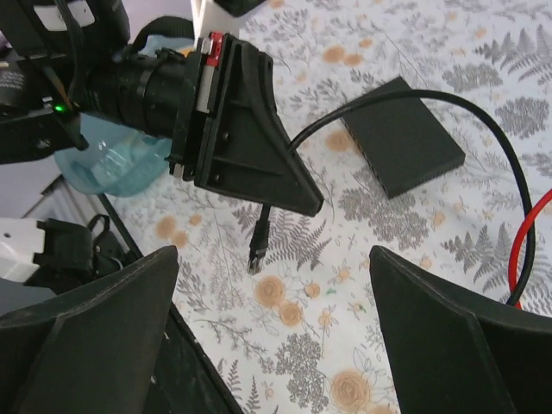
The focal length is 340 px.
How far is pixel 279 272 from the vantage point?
17.45 inches

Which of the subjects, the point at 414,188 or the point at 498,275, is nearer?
the point at 498,275

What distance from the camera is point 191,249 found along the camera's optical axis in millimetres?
509

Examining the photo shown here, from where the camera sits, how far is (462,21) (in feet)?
1.68

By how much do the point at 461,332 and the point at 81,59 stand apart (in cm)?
25.7

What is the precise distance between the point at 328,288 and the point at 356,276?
0.04m

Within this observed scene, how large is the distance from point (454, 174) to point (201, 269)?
1.181 feet

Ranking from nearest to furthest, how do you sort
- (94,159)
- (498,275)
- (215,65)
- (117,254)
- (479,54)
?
(215,65)
(498,275)
(479,54)
(117,254)
(94,159)

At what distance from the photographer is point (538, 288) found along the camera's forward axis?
0.34 metres

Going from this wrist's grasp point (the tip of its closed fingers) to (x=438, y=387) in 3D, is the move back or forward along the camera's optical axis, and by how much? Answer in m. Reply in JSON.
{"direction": "back", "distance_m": 0.064}

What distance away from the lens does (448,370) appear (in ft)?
0.27

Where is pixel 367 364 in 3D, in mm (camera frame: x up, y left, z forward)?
(-166, -99, 363)

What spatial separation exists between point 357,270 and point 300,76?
1.163 feet

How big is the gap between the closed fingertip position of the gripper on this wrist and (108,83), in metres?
0.18

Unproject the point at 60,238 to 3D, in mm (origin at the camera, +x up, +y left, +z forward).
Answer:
(-34, 269, 418)

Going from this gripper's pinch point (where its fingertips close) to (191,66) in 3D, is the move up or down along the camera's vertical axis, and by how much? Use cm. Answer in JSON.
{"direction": "up", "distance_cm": 10.8}

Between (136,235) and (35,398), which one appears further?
(136,235)

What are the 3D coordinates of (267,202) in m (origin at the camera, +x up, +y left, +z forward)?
(0.006, 0.006, 0.236)

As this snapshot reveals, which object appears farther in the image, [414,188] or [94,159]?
[94,159]

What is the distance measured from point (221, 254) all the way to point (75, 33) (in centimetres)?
33.4

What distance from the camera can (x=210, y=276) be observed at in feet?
1.57

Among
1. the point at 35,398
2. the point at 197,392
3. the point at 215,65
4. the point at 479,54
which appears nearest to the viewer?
the point at 35,398

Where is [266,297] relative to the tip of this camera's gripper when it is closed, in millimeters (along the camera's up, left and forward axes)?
(-93, 12, 286)

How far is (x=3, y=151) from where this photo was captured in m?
0.24

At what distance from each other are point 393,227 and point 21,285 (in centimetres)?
64.9

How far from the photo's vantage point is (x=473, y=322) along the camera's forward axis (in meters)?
0.07

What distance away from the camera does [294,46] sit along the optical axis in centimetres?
62.1
